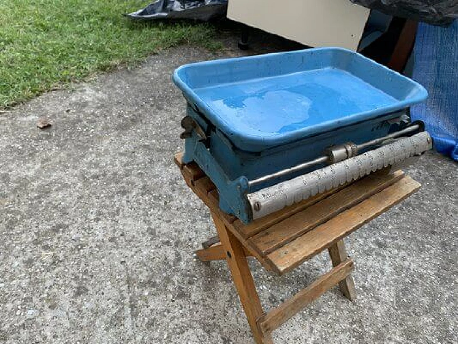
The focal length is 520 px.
**Would the stool leg at (x=337, y=260) make it through a 0.08 metres-wide passage?**
yes

**I want the one farther from the camera, the stool leg at (x=337, y=260) or the light blue metal kitchen scale at (x=294, y=123).**
stool leg

**How far away does the wooden slat of stool at (x=321, y=212) sit from the point where this was shot? Report lengths in m. Just the number.**
0.795

